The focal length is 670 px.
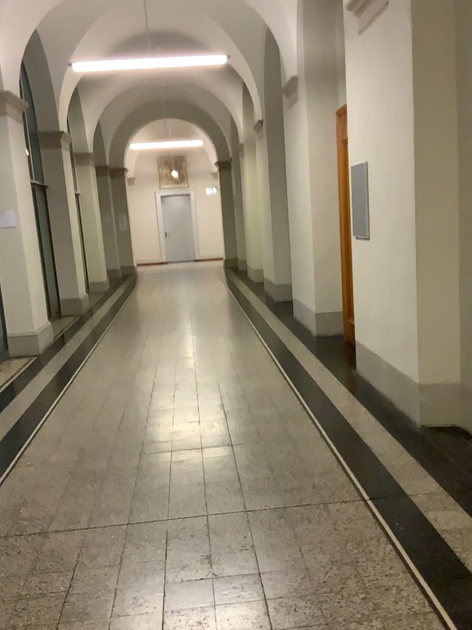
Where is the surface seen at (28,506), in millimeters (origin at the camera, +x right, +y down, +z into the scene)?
(-1122, 1031, 3602)

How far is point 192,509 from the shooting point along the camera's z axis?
345 cm

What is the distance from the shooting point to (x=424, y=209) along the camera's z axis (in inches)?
168

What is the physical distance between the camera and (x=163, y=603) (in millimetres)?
2605

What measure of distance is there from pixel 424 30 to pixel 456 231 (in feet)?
4.06

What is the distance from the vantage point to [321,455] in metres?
4.07

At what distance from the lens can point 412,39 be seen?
4153 millimetres

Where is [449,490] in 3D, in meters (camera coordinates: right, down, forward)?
(1.10, 0.90, 3.43)

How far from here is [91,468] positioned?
13.5 ft

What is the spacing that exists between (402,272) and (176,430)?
194cm

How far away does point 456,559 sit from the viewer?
276 centimetres

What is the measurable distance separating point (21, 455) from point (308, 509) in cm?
206

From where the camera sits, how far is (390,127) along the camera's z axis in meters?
4.63

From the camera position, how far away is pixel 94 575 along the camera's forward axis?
2.84 m

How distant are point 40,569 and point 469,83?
3.48 m

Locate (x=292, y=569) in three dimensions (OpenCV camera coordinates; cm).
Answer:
(24, 107, 279)

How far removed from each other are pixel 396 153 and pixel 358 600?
3.06m
